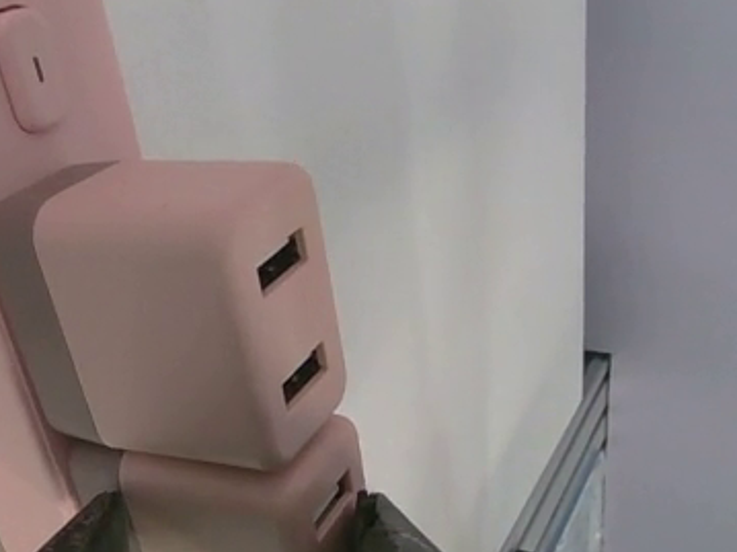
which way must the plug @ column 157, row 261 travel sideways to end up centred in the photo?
right

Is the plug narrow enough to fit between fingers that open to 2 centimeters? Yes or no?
no

